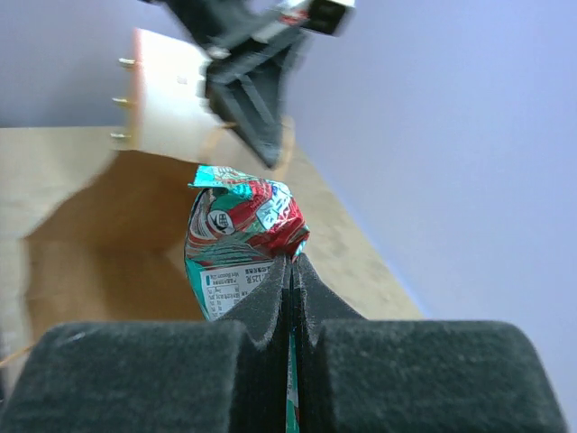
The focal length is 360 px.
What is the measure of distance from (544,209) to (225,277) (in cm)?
62.7

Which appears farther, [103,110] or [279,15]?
[103,110]

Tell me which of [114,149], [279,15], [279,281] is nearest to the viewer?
[279,281]

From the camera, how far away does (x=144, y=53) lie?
1.700 ft

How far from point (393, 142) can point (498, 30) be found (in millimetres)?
274

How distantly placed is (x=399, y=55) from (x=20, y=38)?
696 millimetres

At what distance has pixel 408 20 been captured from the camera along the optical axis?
0.71 metres

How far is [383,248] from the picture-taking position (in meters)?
0.86

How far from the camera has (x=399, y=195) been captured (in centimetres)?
79.7

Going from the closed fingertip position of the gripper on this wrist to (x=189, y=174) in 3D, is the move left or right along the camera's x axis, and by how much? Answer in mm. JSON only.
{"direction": "left", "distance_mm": 109}

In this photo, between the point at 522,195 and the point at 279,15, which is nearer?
the point at 279,15

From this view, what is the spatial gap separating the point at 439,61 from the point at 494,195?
0.28m

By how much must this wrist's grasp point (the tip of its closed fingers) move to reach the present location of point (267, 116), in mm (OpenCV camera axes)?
(-22, -105, 154)

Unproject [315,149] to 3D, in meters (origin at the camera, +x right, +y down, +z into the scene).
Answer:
(0.059, -0.197, 0.970)

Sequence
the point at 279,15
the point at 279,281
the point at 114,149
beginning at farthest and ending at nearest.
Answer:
the point at 114,149
the point at 279,15
the point at 279,281

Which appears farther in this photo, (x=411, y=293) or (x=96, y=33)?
(x=411, y=293)

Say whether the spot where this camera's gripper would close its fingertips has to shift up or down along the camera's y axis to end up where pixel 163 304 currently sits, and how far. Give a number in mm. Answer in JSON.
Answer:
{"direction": "down", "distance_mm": 104}

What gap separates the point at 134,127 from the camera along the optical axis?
0.53 m

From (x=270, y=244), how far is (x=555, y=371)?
2.342 feet

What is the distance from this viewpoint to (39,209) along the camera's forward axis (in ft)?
1.86

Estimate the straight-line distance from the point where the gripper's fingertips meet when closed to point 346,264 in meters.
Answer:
0.65

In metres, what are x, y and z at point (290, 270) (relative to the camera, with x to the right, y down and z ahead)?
(-0.001, 0.017, 0.122)

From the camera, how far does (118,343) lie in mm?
33

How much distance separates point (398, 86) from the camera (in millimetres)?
755

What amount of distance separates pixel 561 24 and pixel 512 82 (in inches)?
3.73

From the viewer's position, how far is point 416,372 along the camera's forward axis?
31mm

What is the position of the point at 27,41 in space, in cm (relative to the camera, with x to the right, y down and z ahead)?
(-44.8, -30.3, 58.8)
